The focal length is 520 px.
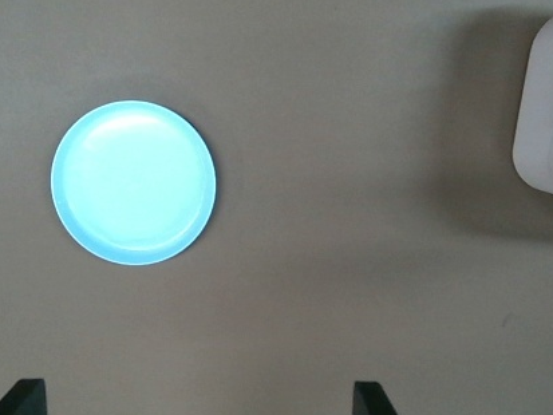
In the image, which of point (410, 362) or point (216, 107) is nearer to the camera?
point (216, 107)

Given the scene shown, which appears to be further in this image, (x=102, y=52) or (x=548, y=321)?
(x=548, y=321)

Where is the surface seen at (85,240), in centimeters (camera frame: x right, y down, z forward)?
(-22.1, 3.8, 58.2)

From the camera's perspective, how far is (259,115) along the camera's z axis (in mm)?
592

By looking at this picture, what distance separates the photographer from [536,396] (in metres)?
0.67

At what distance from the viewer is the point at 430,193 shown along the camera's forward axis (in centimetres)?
62.1

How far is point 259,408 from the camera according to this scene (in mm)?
646

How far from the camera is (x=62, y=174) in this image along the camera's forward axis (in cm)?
57.0

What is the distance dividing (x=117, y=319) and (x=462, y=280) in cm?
41.9

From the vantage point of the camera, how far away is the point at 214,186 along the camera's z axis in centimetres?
58.2

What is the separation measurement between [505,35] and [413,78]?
11.1cm

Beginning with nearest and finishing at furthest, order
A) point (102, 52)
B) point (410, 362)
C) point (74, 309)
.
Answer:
point (102, 52) < point (74, 309) < point (410, 362)

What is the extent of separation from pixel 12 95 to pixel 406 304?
20.55 inches

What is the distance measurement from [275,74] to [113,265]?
0.957 feet

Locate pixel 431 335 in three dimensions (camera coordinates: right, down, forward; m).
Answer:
(0.188, 0.156, 0.648)

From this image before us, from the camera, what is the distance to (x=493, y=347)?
0.66 meters

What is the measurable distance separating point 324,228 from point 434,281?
0.489 feet

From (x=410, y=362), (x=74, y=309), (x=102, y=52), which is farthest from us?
(x=410, y=362)

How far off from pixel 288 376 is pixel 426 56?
1.345 feet

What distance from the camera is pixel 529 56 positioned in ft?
1.99

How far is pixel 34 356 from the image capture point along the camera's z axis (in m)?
0.61

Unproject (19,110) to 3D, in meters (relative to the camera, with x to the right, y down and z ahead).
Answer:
(-0.293, -0.111, 0.568)

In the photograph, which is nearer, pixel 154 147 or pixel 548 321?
pixel 154 147
